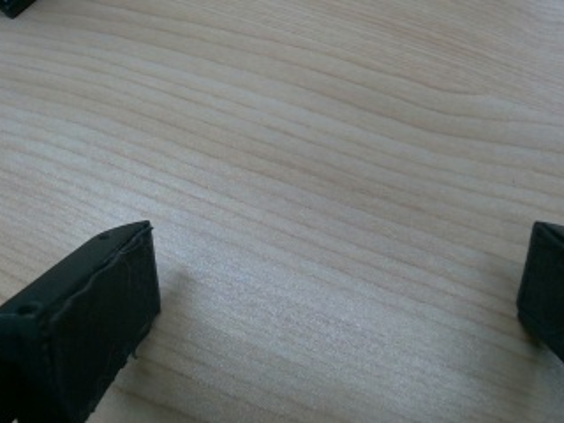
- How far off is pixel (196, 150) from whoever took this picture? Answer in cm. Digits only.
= 12.1
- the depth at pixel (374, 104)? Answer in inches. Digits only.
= 4.9
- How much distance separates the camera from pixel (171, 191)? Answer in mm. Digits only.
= 114
